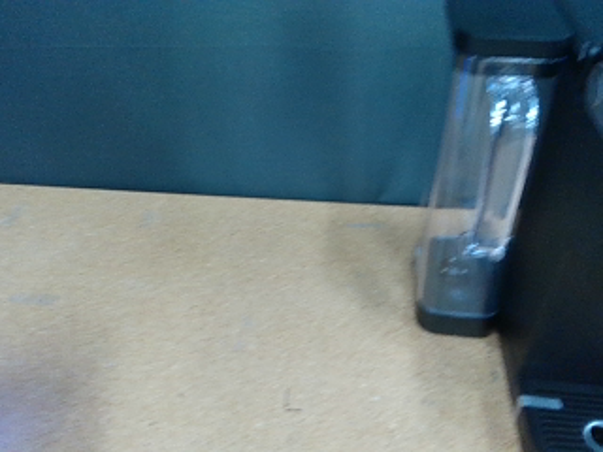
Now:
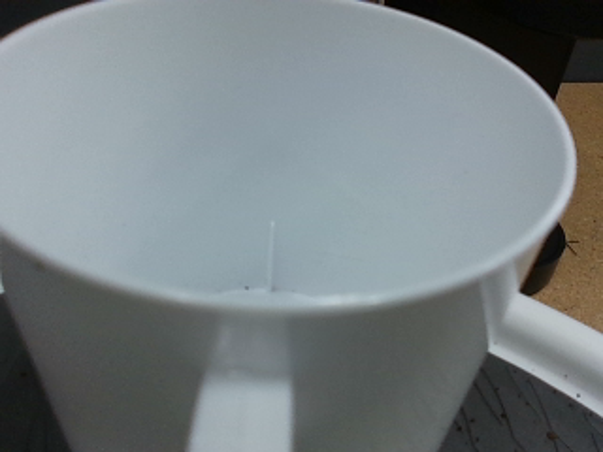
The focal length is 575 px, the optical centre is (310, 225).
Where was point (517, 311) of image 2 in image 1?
out of view
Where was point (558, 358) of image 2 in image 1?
out of view
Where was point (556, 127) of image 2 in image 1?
out of view
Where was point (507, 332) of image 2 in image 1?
out of view
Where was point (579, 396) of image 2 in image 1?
out of view
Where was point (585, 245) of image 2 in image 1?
out of view
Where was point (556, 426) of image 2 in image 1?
out of view
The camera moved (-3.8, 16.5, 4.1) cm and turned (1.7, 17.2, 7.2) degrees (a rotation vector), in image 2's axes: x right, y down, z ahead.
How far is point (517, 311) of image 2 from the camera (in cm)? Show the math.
Match in image 1: out of view, so can't triangulate
Estimated depth ≈ 14.9 cm
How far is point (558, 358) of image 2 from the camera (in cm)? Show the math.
Match in image 1: out of view, so can't triangulate
Estimated depth ≈ 14.4 cm
